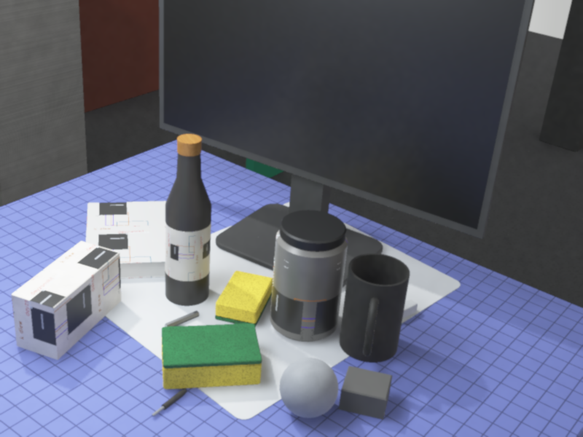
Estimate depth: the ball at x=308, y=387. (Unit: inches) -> 35.2
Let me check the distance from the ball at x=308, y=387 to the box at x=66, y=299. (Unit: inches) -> 12.1
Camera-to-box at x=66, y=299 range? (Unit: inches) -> 38.2
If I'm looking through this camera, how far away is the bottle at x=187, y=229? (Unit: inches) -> 41.1
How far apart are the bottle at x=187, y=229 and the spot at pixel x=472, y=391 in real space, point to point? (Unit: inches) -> 16.0
